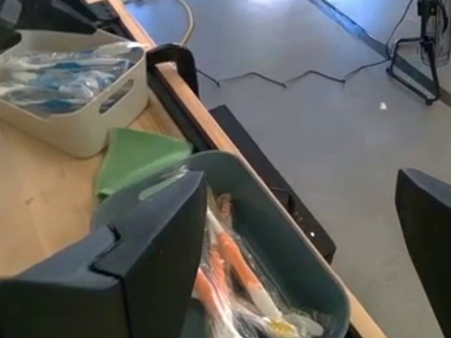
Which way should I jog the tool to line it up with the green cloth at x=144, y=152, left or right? left
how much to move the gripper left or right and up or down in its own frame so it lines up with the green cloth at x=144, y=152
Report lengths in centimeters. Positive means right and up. -15.4, -15.7
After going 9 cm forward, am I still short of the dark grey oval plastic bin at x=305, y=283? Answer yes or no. yes
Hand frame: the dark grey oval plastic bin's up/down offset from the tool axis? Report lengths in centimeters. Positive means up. -19.9
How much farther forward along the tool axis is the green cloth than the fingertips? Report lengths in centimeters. 34.5
